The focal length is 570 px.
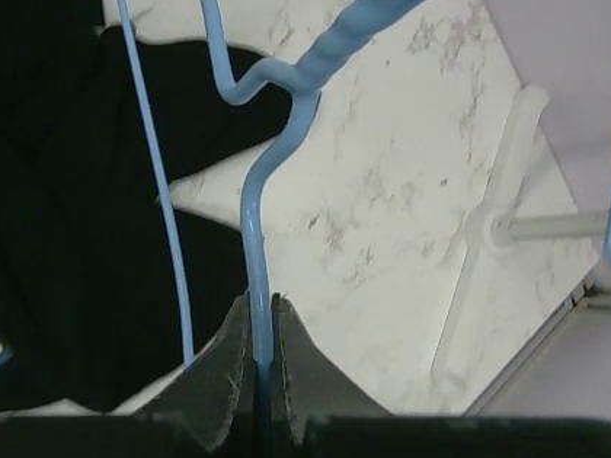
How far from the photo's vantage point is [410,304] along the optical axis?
60.5 cm

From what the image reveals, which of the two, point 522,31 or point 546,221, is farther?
point 522,31

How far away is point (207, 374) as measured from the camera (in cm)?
9.2

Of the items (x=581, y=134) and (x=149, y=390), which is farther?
(x=581, y=134)

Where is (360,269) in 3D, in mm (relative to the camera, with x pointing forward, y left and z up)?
(573, -54, -41)

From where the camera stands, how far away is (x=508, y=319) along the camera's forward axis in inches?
26.71

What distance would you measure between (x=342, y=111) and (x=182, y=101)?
0.177 m

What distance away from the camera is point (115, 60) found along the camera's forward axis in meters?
0.416

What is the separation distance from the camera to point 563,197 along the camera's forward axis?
0.738 m

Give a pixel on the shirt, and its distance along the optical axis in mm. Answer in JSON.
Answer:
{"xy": [0, 144], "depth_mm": 374}

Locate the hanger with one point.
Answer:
(253,194)

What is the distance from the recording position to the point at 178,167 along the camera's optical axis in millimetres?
469

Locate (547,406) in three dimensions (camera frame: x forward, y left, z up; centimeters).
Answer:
(67.0, -27.9, -20.6)

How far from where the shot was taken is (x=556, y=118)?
0.703 metres

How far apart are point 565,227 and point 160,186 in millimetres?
382

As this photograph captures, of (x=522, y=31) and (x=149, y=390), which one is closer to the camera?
(x=149, y=390)

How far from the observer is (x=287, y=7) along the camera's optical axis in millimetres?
546

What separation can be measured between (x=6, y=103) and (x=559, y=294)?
649 millimetres

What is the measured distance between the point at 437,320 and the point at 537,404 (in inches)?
6.94
